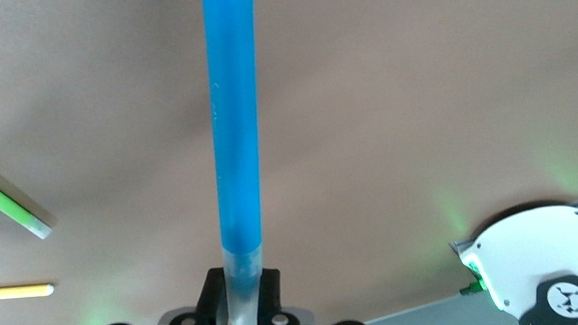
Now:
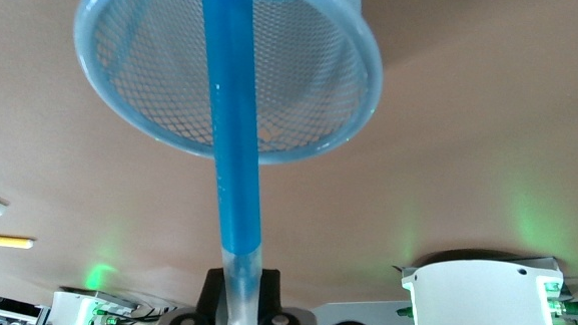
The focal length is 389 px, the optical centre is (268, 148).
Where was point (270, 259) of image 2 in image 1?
[327, 259]
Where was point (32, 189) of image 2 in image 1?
[99, 193]
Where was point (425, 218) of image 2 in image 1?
[495, 166]
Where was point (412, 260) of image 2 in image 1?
[468, 231]
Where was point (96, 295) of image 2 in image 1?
out of view
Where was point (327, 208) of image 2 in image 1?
[411, 167]
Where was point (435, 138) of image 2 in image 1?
[528, 62]
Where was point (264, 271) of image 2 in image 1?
on the gripper
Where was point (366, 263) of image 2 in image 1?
[422, 245]
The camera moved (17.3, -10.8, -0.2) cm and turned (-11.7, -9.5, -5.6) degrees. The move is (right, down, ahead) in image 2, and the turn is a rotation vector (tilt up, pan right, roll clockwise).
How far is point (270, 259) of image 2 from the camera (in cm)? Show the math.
In image 1: (327, 259)
Lens distortion: small
Without the rotation = (327, 259) rotated by (11.7, 9.5, 5.6) degrees = (384, 188)
Parallax in x = 384 - 270 = 114 px
Pixels from centre = 384 - 268 = 116 px
Depth = (focal length × move right - pixels from centre × move ahead) / parallax = (389 × 17.3 - 116 × (-0.2)) / 114 = (6729.7 - (-23.2)) / 114 = 6752.9 / 114 = 59.2 cm
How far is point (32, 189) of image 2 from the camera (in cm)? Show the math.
In image 1: (99, 193)
Lens distortion: small
Without the rotation = (99, 193) rotated by (11.7, 9.5, 5.6) degrees = (172, 100)
Parallax in x = 172 - 32 = 140 px
Pixels from centre = 172 - 268 = -96 px
Depth = (focal length × move right - pixels from centre × move ahead) / parallax = (389 × 17.3 - (-96) × (-0.2)) / 140 = (6729.7 - 19.2) / 140 = 6710.5 / 140 = 47.9 cm
